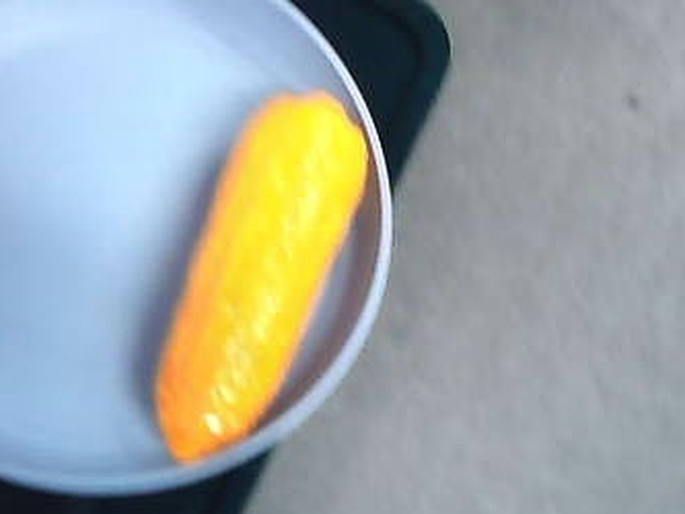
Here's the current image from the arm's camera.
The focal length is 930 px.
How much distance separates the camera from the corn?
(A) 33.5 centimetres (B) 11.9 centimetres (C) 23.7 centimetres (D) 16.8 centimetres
(A)
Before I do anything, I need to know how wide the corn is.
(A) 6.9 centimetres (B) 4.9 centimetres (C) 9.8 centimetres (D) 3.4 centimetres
(B)
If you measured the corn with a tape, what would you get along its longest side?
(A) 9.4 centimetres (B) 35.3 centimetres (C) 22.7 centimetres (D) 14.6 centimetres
(D)
